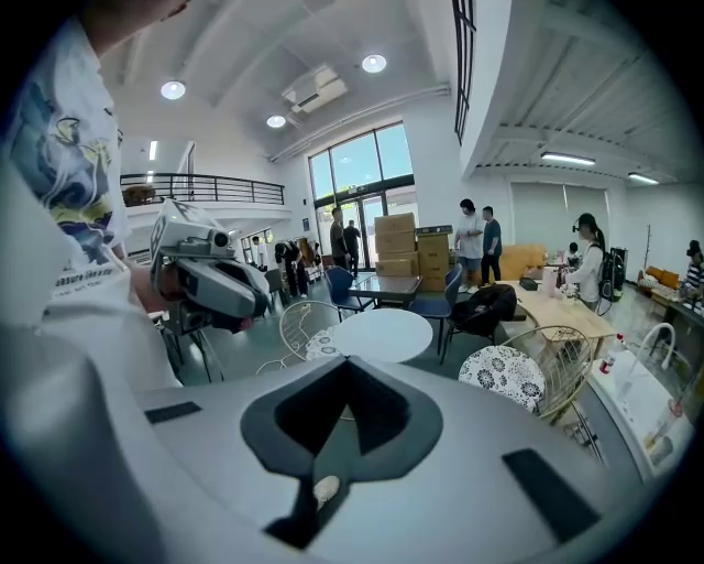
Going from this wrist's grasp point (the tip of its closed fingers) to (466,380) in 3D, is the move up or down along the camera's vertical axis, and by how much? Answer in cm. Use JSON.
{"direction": "down", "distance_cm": 43.4}

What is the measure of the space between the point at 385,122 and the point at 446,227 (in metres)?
3.50

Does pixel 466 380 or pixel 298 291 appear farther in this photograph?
pixel 298 291

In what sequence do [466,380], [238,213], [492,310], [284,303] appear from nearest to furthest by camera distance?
[466,380]
[492,310]
[284,303]
[238,213]

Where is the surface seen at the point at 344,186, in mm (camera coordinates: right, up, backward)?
(-306, 2818, -4831)

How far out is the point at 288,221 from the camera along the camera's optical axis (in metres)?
5.95

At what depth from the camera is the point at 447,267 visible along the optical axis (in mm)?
2819

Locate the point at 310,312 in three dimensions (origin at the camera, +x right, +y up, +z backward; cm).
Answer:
(-78.5, -62.9, -289.3)

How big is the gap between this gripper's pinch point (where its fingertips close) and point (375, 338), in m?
0.79

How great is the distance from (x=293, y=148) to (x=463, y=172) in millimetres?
5051

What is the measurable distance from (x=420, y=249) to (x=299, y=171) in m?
4.96

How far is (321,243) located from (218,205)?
11.646 ft

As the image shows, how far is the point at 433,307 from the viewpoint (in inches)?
59.62

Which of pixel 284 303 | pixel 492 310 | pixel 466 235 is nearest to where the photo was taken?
pixel 492 310

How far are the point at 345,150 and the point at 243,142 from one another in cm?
347.8

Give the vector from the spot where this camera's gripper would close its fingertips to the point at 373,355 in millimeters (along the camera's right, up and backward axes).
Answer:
(93, -305, -614)

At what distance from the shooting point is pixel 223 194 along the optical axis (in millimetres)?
3984

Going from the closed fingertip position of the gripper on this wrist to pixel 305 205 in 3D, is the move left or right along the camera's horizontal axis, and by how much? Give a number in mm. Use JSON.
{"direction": "left", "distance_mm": 1706}

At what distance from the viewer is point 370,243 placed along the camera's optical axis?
5.04 m

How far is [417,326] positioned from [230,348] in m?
2.60

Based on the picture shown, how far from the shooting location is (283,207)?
562.3 cm

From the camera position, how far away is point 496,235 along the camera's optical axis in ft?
8.16

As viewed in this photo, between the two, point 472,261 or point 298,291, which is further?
point 298,291

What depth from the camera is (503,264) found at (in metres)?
3.08

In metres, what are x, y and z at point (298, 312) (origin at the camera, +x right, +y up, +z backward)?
(-0.995, -0.625, -2.845)

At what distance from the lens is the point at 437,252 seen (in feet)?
9.30

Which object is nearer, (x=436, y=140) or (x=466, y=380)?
(x=466, y=380)
